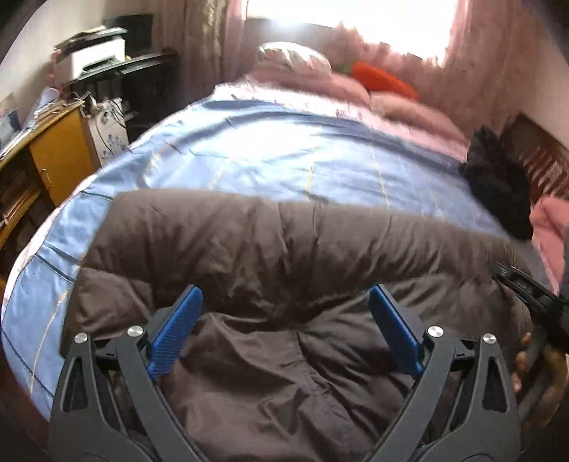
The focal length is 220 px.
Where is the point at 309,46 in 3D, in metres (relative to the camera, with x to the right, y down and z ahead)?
(0.159, -1.157, 1.047)

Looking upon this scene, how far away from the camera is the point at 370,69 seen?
1010mm

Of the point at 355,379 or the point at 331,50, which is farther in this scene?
the point at 331,50

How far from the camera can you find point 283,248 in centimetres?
13.5

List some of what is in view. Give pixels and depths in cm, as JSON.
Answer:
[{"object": "orange cushion", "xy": [383, 78], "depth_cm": 100.7}, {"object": "blue bedspread", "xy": [270, 160], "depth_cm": 39.4}, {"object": "brown padded coat", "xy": [284, 256], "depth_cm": 13.2}]

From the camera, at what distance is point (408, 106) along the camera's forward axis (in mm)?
890

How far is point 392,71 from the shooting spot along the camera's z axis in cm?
103.0

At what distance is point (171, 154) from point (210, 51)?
120.6 cm

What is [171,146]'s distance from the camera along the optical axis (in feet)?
1.266

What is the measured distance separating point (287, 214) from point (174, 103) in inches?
67.01

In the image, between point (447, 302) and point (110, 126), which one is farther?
point (110, 126)

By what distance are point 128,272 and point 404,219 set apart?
8.45 inches

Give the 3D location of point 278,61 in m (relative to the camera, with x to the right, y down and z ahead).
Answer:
(-0.035, -0.859, 0.905)

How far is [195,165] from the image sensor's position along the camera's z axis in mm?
355

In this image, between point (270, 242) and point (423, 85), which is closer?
point (270, 242)

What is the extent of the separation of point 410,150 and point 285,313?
716 millimetres

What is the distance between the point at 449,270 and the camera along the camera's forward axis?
13.0cm

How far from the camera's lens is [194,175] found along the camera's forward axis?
33.4cm
